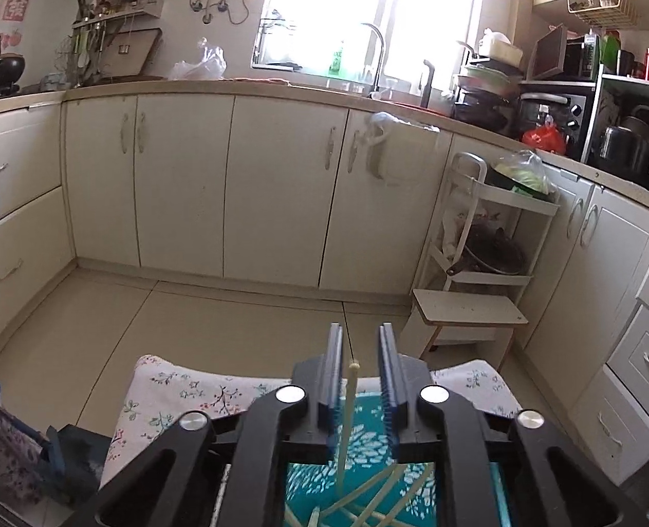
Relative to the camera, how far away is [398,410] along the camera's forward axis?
0.244ft

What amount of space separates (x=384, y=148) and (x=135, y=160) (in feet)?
2.817

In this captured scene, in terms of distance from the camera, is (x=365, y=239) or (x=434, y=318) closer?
(x=434, y=318)

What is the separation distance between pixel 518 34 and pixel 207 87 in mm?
1558

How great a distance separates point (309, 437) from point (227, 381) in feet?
1.045

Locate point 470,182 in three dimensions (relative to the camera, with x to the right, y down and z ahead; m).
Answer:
(0.429, -0.241, 0.845)

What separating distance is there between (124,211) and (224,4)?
1084 mm

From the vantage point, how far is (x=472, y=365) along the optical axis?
0.429 metres

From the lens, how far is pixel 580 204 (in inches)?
29.82

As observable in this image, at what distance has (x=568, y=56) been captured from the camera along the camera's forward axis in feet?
2.821

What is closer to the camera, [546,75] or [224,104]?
[224,104]

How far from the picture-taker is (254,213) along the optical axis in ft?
3.523

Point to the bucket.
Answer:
(374, 464)

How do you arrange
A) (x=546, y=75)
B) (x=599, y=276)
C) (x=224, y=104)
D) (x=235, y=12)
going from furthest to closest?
1. (x=235, y=12)
2. (x=546, y=75)
3. (x=224, y=104)
4. (x=599, y=276)

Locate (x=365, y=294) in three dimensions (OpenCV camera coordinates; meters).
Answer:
(0.163, 0.123, 1.258)

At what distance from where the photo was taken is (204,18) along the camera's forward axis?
1.123 meters

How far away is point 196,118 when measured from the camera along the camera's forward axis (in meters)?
0.903

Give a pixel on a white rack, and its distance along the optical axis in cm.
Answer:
[482, 253], 98.7 cm

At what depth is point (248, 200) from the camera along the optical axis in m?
1.051
